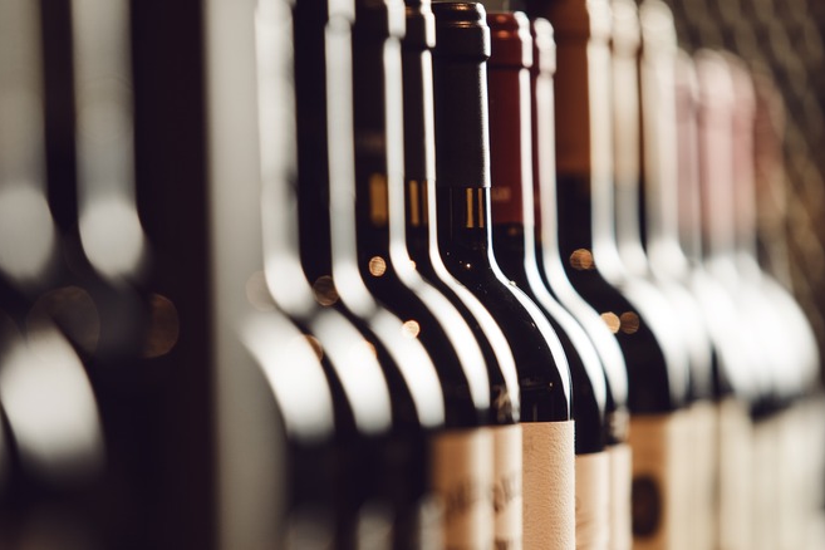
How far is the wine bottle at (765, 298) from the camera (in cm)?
139.6
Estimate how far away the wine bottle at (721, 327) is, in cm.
118.9
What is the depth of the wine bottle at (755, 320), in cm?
126.3
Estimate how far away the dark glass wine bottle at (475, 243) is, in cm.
76.8
